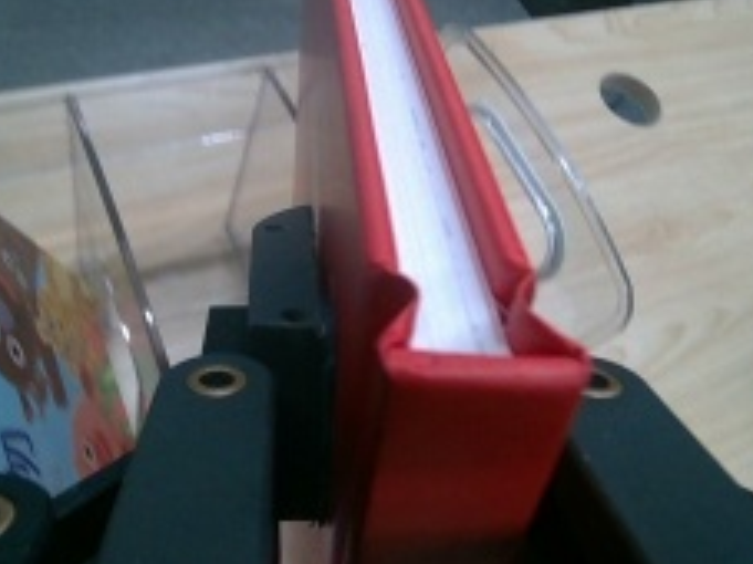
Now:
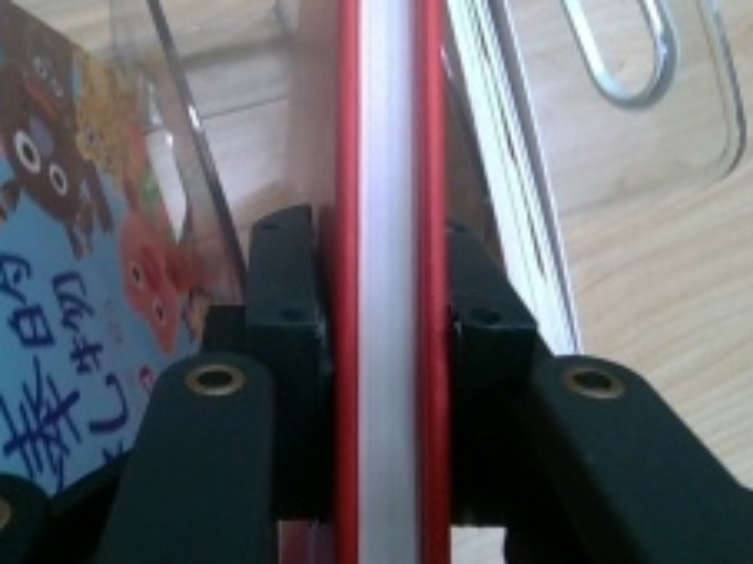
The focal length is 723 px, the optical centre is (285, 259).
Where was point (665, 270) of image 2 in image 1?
hidden
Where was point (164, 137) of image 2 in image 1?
[123, 340]
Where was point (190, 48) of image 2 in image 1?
[148, 262]
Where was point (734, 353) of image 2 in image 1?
hidden
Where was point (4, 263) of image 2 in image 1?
out of view
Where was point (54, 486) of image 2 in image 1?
out of view
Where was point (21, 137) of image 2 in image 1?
out of view
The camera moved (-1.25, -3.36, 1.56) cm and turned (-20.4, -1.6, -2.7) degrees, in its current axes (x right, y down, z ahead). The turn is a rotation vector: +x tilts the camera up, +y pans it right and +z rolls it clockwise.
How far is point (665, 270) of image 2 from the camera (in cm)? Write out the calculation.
Match in image 1: hidden, so can't triangulate
Depth by eye ≈ 37.4 cm
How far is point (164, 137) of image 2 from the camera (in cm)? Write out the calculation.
Match in image 1: (123, 340)
Lens distortion: small
With the camera's turn undone = (123, 340) rotated by (20.4, 1.6, 2.7) degrees = (143, 71)
Disparity in y = 71 − 137 = -66 px
Pixels from centre = 71 − 259 = -188 px
Depth = (focal length × move down − pixels from centre × move ahead) ÷ disparity = (723 × (-3.36) − (-188) × 1.56) ÷ (-66) = (-2429.28 − (-293.28)) ÷ (-66) = -2136 ÷ (-66) = 32.4 cm
